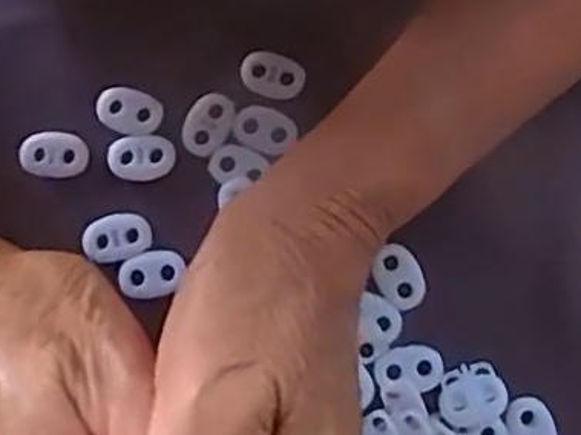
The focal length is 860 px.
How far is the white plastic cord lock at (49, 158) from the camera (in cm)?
29.2
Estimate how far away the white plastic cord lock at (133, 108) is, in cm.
29.5
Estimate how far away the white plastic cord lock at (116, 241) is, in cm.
28.8
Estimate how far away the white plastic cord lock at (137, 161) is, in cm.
29.2
